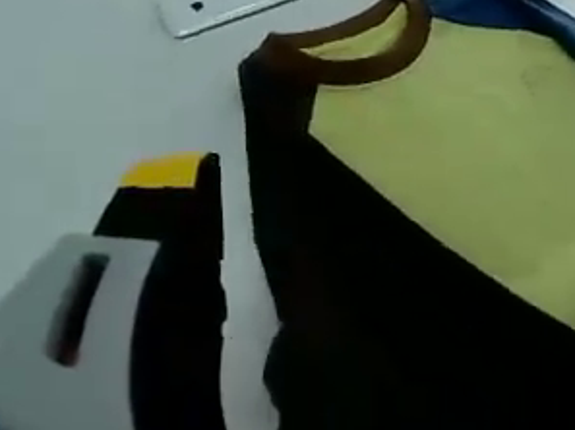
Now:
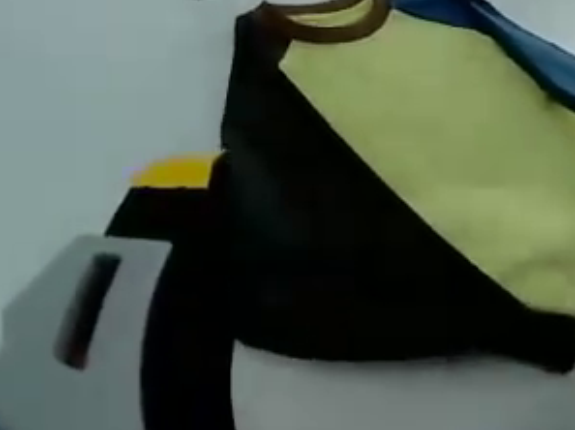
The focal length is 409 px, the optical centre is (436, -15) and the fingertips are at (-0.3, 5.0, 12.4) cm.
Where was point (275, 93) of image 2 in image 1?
[311, 167]
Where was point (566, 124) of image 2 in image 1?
out of view
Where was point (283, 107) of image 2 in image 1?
[323, 183]
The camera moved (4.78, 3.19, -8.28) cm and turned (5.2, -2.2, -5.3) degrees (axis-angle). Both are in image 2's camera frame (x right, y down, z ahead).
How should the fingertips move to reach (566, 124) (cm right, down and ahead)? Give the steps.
Match in image 1: out of view, so can't triangulate
Depth by eye: about 31.9 cm
Right of the camera: about 11.0 cm
Down from the camera: about 11.8 cm
Offset = (right, down, depth) - fingertips = (11.0, 11.8, 31.9) - (-0.3, 5.0, 12.4) = (11.3, 6.8, 19.5) cm
Would the fingertips close on that exact spot? no
